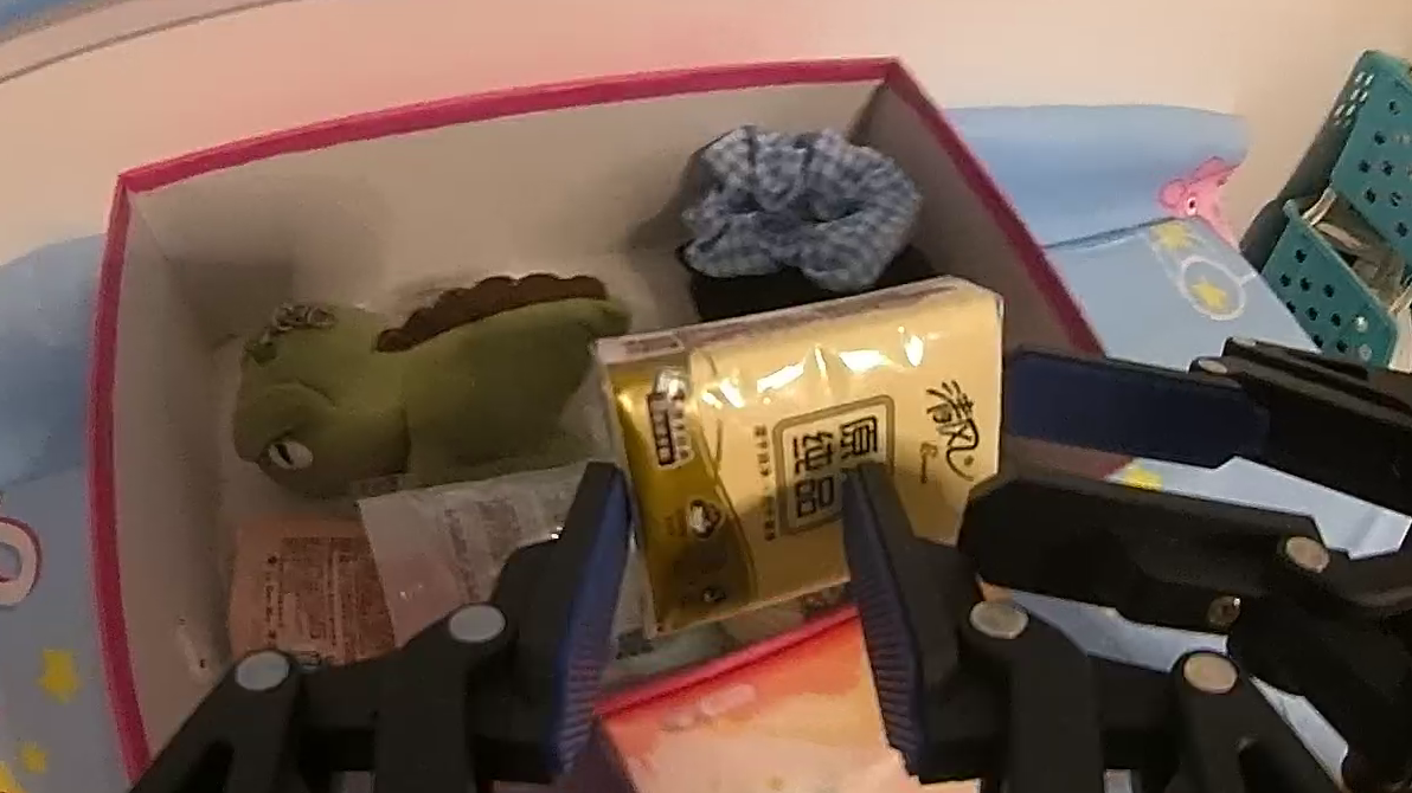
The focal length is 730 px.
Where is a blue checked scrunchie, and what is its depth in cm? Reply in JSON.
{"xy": [814, 202], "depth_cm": 25.3}
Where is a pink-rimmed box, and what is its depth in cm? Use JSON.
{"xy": [558, 176], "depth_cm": 25.0}
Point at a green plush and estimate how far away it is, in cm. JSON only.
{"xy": [347, 395], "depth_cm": 18.6}
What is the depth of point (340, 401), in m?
0.185
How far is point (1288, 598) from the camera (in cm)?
6.8
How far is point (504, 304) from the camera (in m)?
0.206
